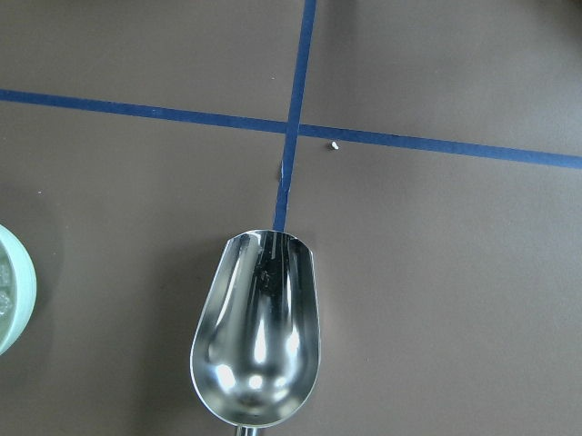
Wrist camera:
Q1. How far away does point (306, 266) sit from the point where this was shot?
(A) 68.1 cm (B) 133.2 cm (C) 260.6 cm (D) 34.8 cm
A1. (D) 34.8 cm

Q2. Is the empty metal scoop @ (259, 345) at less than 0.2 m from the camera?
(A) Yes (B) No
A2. (B) No

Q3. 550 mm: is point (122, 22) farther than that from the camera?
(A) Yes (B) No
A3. (B) No

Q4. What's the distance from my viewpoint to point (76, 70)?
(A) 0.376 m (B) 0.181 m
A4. (A) 0.376 m

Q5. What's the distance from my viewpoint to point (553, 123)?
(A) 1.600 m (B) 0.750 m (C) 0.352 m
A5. (C) 0.352 m

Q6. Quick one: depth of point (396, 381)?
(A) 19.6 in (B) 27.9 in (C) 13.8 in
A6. (C) 13.8 in

